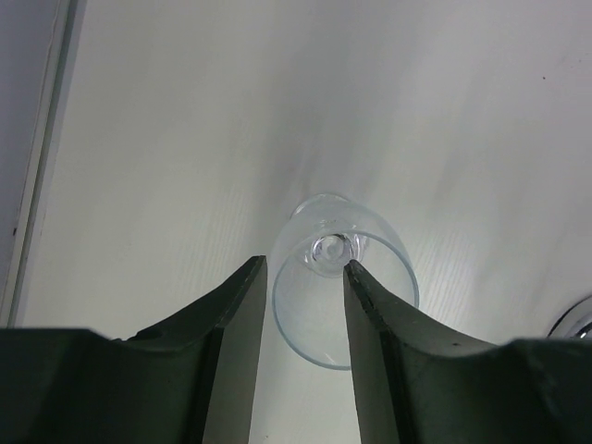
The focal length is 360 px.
What distance is the surface at (57, 280) from the camera at (m)?
0.363
What's the range from the camera to the surface at (151, 203) (m)?
0.349
What is the depth value of the surface at (467, 282) (m)?
0.348
From this vantage point, how far off is the surface at (244, 418) (m)?
0.103
